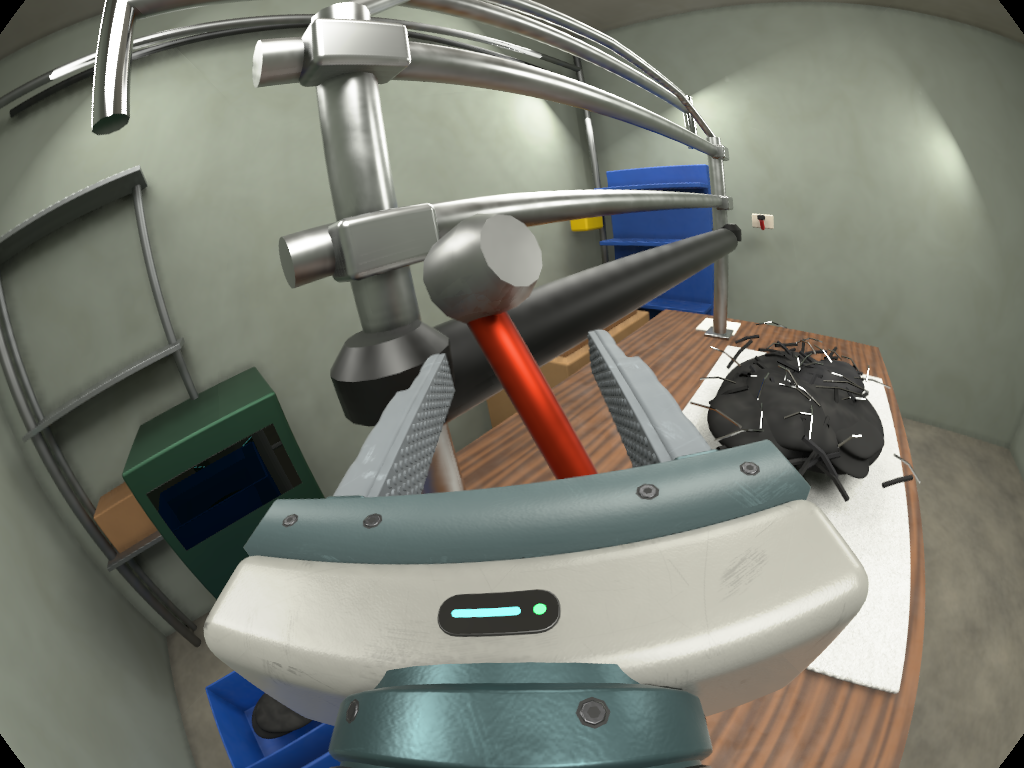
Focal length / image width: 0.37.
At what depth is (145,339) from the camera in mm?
858

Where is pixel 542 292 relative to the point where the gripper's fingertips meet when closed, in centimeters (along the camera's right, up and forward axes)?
(3.1, 9.4, 21.5)

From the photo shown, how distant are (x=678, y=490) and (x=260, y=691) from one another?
154.7 centimetres

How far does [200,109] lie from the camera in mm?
755

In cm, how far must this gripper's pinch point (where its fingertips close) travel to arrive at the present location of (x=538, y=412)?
3.5

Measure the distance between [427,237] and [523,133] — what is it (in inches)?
84.61

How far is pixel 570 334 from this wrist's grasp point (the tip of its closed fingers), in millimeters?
234

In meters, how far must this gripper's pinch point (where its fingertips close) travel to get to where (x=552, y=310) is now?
0.215

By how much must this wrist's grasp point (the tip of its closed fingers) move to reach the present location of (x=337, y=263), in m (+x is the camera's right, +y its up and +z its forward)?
(-0.139, 0.081, 0.050)

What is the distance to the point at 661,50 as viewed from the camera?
5.352 feet

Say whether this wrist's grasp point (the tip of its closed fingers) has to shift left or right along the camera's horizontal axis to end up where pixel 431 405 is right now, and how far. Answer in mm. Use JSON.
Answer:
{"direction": "left", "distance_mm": 40}

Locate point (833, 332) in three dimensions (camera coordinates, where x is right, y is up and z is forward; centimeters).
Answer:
(203.1, 32.5, 173.2)

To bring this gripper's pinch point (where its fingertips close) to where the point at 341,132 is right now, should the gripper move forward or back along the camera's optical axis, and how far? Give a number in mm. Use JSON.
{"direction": "forward", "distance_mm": 22}

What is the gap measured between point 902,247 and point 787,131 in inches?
37.95

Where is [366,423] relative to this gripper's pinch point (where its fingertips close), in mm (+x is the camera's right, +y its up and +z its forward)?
(-120, -44, 75)

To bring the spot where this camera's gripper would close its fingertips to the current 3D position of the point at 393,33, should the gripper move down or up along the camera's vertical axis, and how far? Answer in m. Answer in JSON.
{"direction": "up", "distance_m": 0.280}

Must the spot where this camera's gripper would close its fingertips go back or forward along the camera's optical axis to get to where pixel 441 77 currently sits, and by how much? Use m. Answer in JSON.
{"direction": "forward", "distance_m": 0.077}

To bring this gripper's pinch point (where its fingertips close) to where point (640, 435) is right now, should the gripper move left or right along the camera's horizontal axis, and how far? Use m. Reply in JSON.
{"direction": "right", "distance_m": 0.037}

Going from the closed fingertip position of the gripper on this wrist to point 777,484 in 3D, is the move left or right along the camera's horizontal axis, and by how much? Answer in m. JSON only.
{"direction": "right", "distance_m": 0.050}

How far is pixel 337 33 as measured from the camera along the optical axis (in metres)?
0.173
